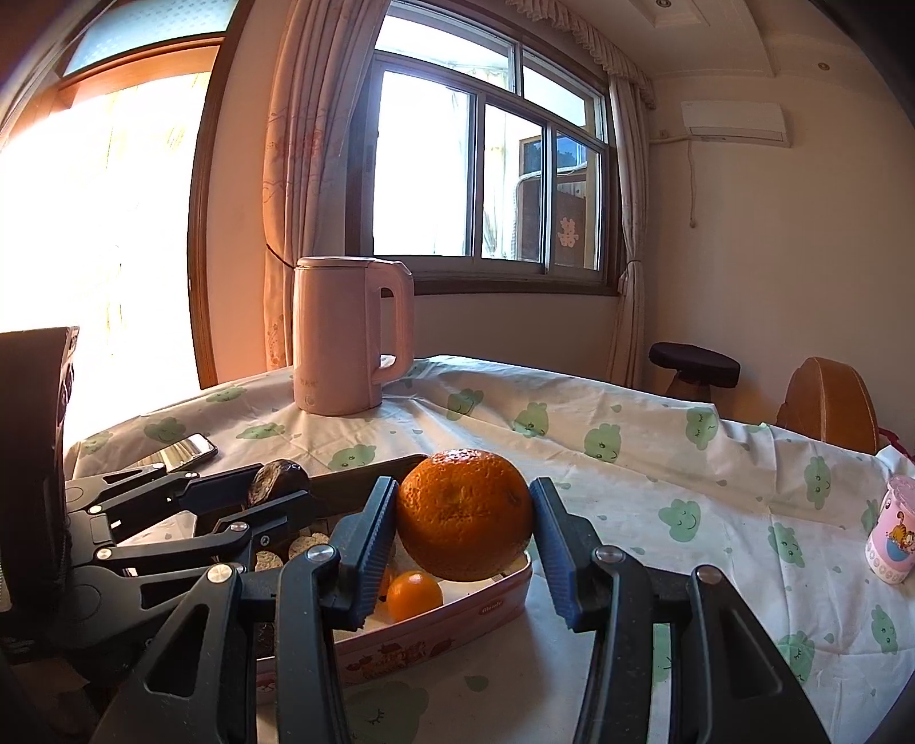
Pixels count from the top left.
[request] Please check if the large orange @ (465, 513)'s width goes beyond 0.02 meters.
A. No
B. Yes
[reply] B
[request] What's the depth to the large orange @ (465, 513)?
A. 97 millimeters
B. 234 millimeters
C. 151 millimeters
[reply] A
